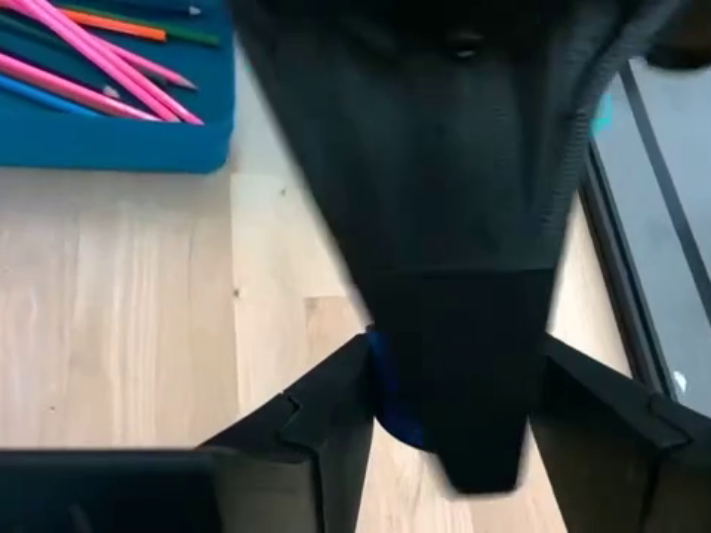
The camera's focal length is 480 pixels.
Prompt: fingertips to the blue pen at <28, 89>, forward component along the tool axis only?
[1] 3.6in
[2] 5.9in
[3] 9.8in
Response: [3] 9.8in

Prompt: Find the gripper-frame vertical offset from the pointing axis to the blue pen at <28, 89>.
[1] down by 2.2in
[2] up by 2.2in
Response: [2] up by 2.2in

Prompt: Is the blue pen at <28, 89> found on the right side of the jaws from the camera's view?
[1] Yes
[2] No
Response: [2] No

